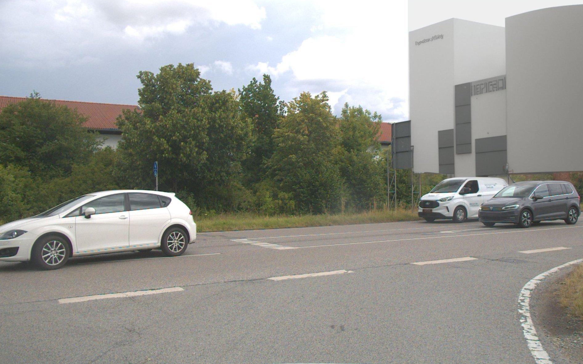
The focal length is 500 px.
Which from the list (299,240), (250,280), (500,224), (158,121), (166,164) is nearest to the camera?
(250,280)

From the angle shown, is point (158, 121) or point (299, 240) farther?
point (158, 121)

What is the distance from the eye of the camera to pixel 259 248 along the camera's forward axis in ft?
40.4

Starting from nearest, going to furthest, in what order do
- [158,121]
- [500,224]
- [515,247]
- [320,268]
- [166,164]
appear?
[320,268]
[515,247]
[500,224]
[166,164]
[158,121]

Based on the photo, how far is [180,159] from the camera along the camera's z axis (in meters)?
25.3

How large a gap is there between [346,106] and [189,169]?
18.1 m

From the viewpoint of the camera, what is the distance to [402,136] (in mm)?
26593

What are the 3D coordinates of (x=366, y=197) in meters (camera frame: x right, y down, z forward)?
(4.72, 0.93, 31.38)

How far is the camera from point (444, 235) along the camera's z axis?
1480cm

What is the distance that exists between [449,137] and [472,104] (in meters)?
3.52

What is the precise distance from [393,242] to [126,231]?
6706 millimetres

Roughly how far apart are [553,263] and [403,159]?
57.7 feet

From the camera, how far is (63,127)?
30249 millimetres

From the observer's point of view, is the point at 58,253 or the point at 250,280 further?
the point at 58,253

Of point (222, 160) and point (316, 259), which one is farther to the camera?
point (222, 160)

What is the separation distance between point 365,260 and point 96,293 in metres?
4.97

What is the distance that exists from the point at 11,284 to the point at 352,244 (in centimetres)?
768

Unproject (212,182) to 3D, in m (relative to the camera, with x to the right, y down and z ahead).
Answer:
(-4.71, 0.01, 29.78)

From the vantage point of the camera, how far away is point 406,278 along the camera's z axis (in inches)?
305

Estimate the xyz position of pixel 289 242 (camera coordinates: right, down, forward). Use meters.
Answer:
(-0.06, 1.58, 13.68)

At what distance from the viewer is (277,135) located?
30.9 meters

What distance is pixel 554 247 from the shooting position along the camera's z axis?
1119 cm

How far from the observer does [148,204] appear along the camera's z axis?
430 inches
